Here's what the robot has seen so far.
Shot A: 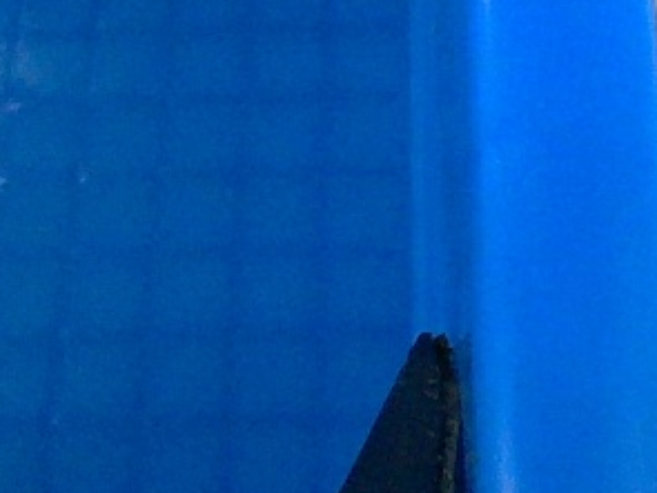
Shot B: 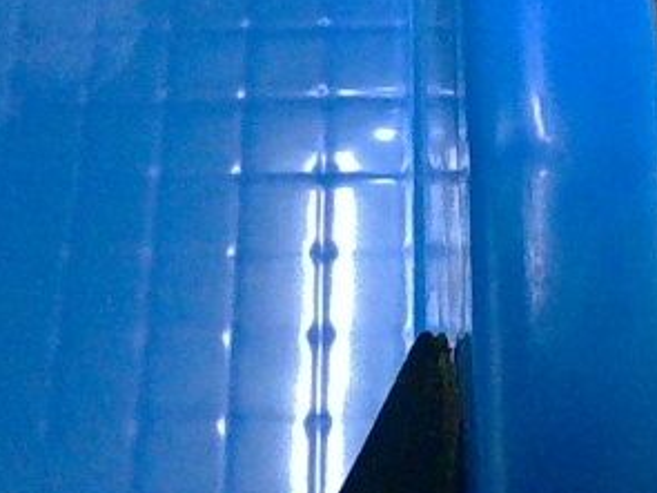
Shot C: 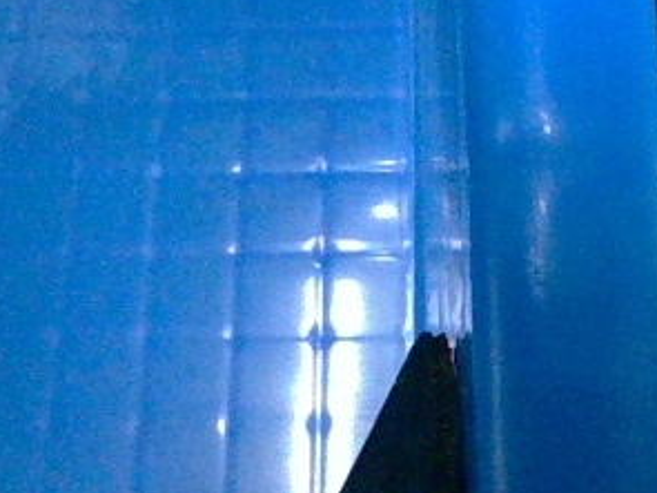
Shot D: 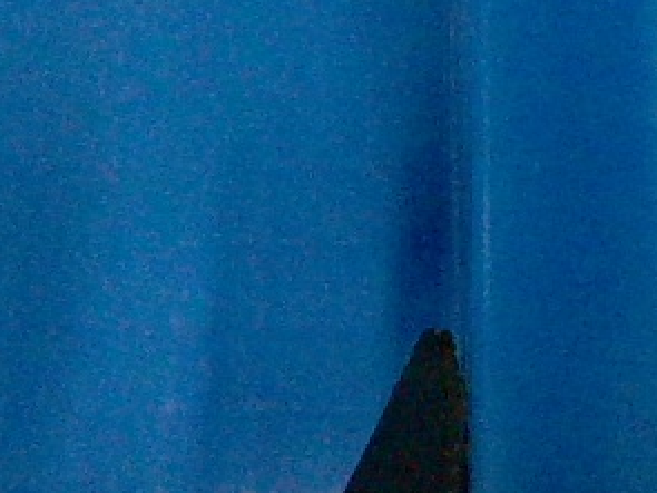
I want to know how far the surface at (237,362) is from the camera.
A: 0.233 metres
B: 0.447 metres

A: 0.233 metres

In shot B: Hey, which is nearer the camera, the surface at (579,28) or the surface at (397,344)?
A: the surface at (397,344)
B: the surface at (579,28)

B: the surface at (579,28)

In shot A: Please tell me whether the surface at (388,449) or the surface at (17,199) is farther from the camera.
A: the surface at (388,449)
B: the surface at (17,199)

B: the surface at (17,199)

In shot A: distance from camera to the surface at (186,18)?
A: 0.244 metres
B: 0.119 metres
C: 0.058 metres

A: 0.244 metres

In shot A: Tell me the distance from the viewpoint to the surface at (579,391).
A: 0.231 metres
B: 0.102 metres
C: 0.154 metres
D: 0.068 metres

D: 0.068 metres

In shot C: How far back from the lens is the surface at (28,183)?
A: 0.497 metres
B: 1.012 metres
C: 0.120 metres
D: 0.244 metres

D: 0.244 metres

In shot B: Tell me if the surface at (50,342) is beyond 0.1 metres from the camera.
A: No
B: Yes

B: Yes

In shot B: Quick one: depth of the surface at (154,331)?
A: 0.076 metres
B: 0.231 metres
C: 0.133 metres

B: 0.231 metres

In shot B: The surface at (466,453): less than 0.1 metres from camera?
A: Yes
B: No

A: Yes

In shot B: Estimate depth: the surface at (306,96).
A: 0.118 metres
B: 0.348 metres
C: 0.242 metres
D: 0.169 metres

C: 0.242 metres

